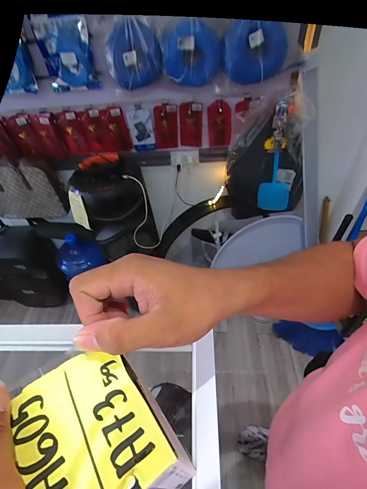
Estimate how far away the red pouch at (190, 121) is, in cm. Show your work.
Endpoints: (191, 101), (190, 147)
Actual size ~ 16.5 cm
Size in pixels = sqrt((191 - 190)**2 + (147 - 101)**2) = 46 px
Focal length ~ 270 px
Depth = focal length * actual size / size in pixels = 270 * 16.5 / 46 = 96.8 cm
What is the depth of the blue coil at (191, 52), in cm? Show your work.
Endpoints: (191, 17), (191, 86)
Actual size ~ 19.3 cm
Size in pixels = 86 - 17 = 69 px
Depth = focal length * actual size / size in pixels = 270 * 19.3 / 69 = 75.5 cm
